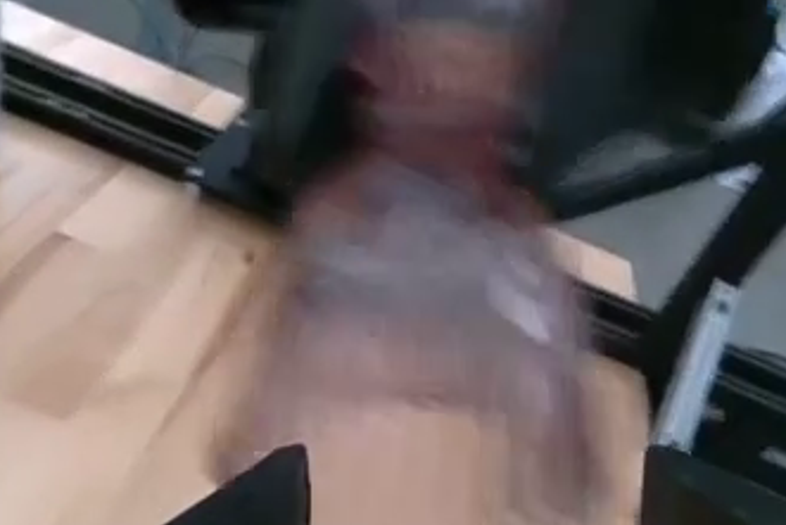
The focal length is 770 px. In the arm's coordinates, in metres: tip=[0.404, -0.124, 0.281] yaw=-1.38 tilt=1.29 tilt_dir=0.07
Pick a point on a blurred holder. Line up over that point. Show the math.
Blurred holder: pixel (442, 371)
Where the gripper would land: (483, 487)
Error right in the picture ≈ -0.010 m
Error up in the picture ≈ 0.013 m
Picture right, in the arm's axes = (cos(yaw), sin(yaw)) = (cos(-1.38), sin(-1.38)) = (0.190, -0.982)
Picture up, in the arm's axes = (-sin(yaw), cos(yaw)) = (0.982, 0.190)
Move = error right × picture right + error up × picture up = -0.010 × (0.190, -0.982) + 0.013 × (0.982, 0.190) = (0.011, 0.012) m
New position = tip + move = (0.404, -0.124) + (0.011, 0.012) = (0.415, -0.112) m
Distance to move = √(0.011² + 0.012²) = 0.016 m
Lined up already (within 0.02 m)? 0.016 < 0.02, so yes
